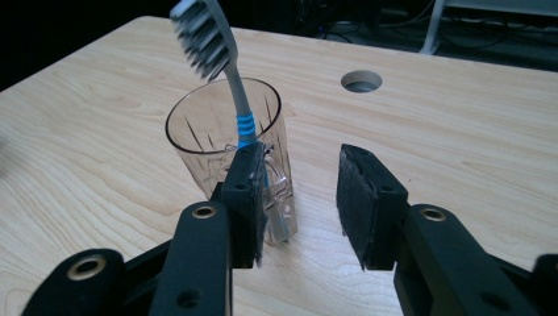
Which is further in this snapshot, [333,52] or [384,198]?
[333,52]

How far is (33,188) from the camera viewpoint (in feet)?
1.04

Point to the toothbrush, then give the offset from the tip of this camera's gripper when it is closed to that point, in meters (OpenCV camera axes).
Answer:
(227, 62), offset (-0.028, -0.044, -0.005)

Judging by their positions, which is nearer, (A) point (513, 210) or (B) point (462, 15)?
(A) point (513, 210)

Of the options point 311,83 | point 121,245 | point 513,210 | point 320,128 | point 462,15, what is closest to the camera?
point 513,210

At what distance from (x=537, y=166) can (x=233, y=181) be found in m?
0.28

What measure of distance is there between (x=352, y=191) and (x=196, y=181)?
129mm

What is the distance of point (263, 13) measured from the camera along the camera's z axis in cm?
164.2

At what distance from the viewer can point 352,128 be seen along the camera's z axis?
30.3 centimetres

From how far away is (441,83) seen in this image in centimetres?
33.2

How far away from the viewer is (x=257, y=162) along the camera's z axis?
0.305ft

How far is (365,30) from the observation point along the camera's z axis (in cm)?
184.2

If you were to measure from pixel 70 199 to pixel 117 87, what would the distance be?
21.3 cm

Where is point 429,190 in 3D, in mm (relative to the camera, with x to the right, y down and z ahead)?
(128, 27, 240)

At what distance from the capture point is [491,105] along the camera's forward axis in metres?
0.30

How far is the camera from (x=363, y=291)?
195 millimetres

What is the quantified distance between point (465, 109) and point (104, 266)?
0.34 metres

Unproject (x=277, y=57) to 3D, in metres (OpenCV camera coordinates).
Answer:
(-0.001, -0.153, 0.429)
